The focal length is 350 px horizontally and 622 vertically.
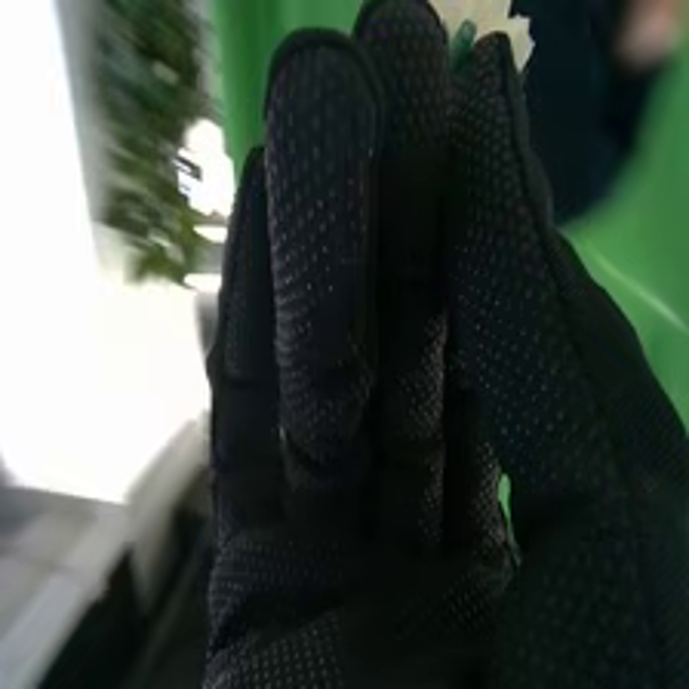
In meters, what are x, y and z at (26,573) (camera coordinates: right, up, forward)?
(-2.414, -0.978, 2.591)

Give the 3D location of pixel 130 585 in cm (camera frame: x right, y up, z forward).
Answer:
(-179.4, -113.3, 284.6)

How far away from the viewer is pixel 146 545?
298.8 cm

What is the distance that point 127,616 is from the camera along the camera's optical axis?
274.5 cm

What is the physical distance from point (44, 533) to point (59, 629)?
29.44 inches

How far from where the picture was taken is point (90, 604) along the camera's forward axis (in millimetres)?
2523

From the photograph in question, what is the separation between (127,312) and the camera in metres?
3.066

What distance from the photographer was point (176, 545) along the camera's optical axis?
3.167m

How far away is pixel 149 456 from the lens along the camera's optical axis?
11.056 ft

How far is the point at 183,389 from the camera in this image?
10.624ft

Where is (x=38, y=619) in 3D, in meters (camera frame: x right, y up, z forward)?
(-2.127, -1.074, 2.374)

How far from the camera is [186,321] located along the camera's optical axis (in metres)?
3.103

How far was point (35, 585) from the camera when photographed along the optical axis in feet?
8.340
